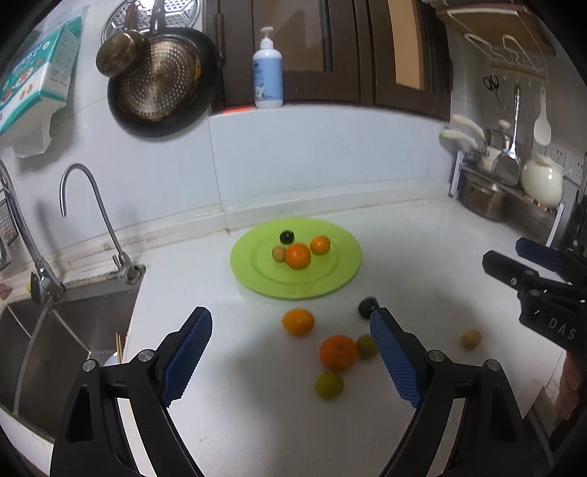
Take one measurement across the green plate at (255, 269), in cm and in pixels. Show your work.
Actual size ≈ 21.2 cm
Edge pixels: (230, 258), (361, 258)
Size in pixels = 361 - 230 = 131 px
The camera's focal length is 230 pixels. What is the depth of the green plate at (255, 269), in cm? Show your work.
Distance = focal length × actual size / size in pixels = 230 × 21.2 / 131 = 37.2 cm
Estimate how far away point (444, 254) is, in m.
0.369
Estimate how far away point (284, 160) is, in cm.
44.2
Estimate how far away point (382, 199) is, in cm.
54.7
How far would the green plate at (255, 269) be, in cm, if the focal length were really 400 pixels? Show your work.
Distance = focal length × actual size / size in pixels = 400 × 21.2 / 131 = 64.7 cm
